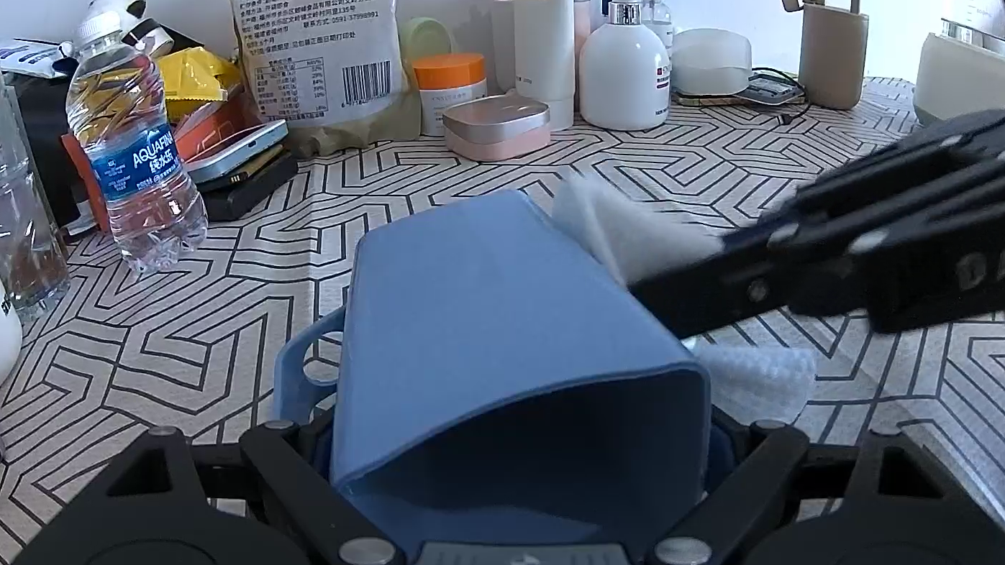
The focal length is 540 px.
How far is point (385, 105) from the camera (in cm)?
39.7
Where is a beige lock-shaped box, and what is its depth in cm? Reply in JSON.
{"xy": [837, 44], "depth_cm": 44.6}
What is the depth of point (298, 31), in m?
0.353
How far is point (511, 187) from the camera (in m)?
0.333
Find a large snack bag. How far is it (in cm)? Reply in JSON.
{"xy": [322, 15], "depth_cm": 35.1}
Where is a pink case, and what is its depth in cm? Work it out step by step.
Position in the image: (496, 126)
Edges: (444, 138), (549, 118)
Size in pixels = sqrt((549 - 444)^2 + (138 - 118)^2) = 107 px
Actual size ≈ 7.7 cm
Depth = focal length * actual size / size in pixels = 540 * 7.7 / 107 = 38.9 cm
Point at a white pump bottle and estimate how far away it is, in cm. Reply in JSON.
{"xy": [624, 69], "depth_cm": 39.4}
